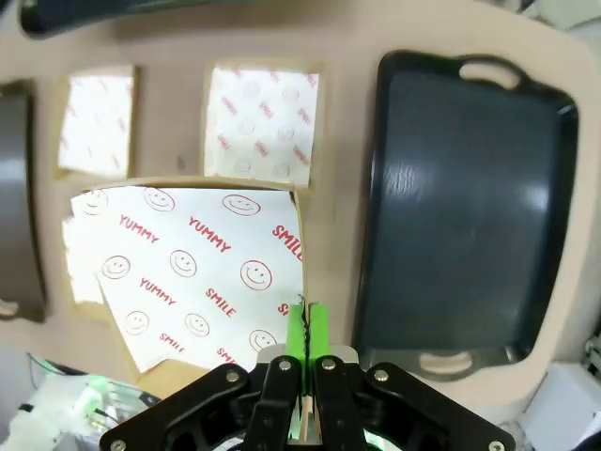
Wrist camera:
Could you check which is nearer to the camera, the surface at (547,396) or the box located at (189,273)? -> box located at (189,273)
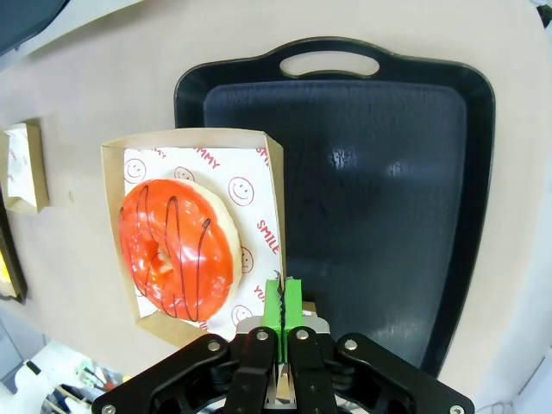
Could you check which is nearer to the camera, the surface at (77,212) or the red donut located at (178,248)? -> red donut located at (178,248)
